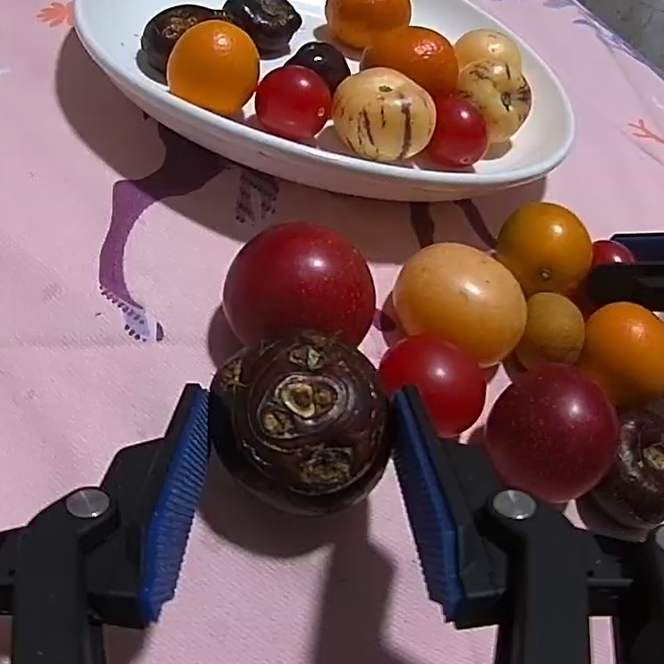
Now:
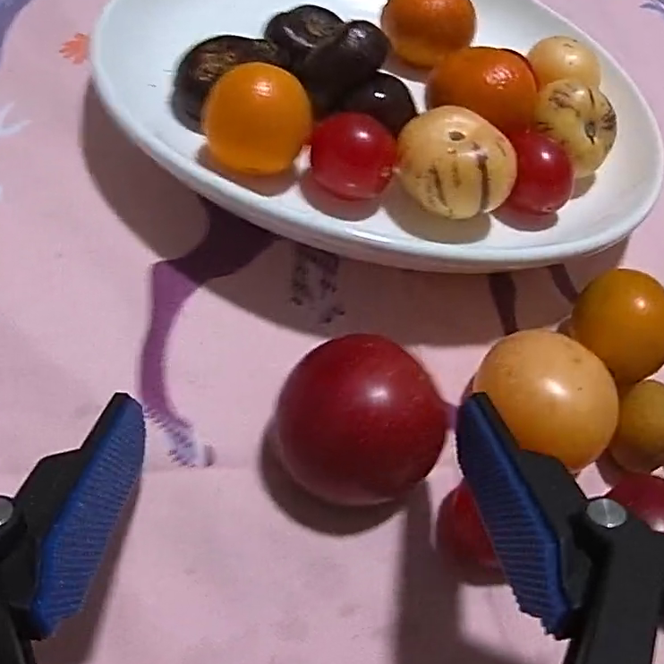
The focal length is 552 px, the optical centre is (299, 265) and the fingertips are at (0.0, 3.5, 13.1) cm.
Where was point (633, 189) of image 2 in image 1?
[542, 148]
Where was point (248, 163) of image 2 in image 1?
[204, 101]
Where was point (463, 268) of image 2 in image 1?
[387, 192]
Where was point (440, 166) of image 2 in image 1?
[370, 110]
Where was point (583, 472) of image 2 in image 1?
[492, 368]
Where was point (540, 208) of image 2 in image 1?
[457, 159]
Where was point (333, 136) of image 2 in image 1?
[278, 83]
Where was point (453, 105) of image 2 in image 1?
[384, 67]
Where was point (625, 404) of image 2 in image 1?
[533, 311]
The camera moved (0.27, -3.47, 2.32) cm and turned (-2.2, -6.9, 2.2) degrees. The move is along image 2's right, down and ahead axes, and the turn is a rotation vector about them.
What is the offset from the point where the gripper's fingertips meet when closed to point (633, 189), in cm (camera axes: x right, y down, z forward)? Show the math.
In image 1: (542, 148)
Lens distortion: large, but it has little effect on this depth
Corrected for the turn = (542, 148) rotated by (2.2, 6.9, -2.2) degrees = (624, 106)
Parallax in y = 106 - 189 = -83 px
Pixels from centre = 106 - 265 = -159 px
Depth = (focal length * move down - pixels from centre * move ahead) / parallax = (552 * (-3.47) - (-159) * 2.32) / (-83) = (-1915.44 - (-368.88)) / (-83) = -1546.56 / (-83) = 18.6 cm
Right of the camera: about 13.0 cm
Down from the camera: about -3.0 cm
Offset = (right, down, depth) - fingertips = (13.0, -3.0, 18.6) - (0.0, 3.5, 13.1) = (13.0, -6.5, 5.5) cm
Between the fingers? no
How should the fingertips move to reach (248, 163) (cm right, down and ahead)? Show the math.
In image 1: (204, 101)
Lens distortion: too large to triangulate
Estimated depth: about 17.5 cm
Right of the camera = (x - centre x) * depth / focal length = (248 - 299) * 17.5 / 552 = -1.6 cm
Down from the camera = (y - centre y) * depth / focal length = (163 - 265) * 17.5 / 552 = -3.2 cm
Offset = (right, down, depth) - fingertips = (-1.6, -3.2, 17.5) - (0.0, 3.5, 13.1) = (-1.6, -6.7, 4.4) cm
Between the fingers? no
